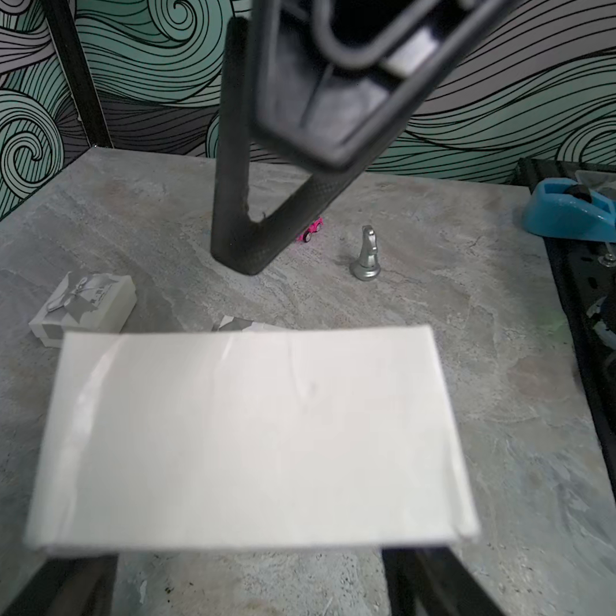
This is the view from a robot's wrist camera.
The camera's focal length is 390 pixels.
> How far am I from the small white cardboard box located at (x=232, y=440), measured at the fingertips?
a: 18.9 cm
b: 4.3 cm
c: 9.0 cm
b: 4.3 cm
